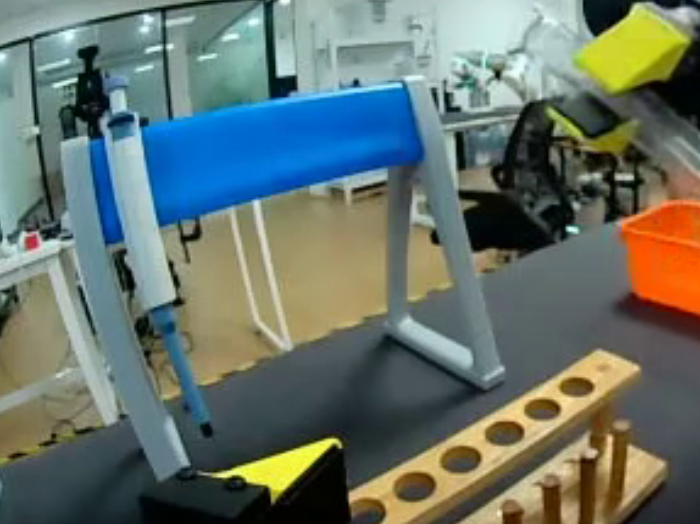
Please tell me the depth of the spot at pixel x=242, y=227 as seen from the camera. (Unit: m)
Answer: approx. 4.510 m
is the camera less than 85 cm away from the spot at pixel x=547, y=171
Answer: no
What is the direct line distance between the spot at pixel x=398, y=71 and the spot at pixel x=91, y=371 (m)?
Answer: approx. 4.140 m
